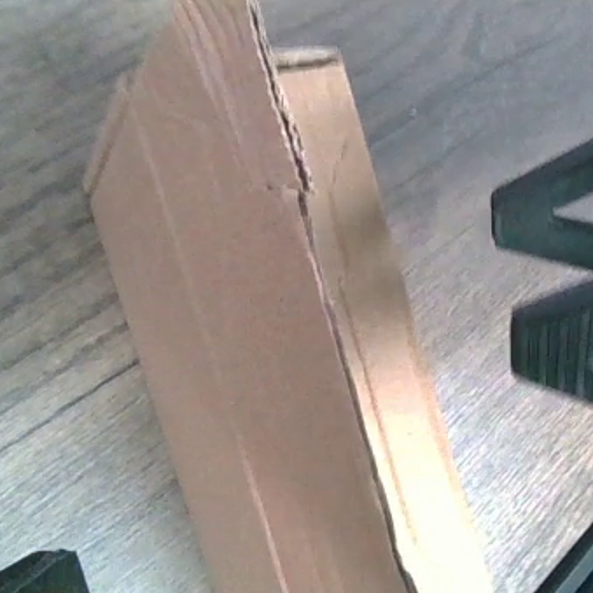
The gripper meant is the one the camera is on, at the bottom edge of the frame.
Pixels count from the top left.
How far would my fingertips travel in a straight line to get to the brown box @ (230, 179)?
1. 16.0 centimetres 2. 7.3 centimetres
2.
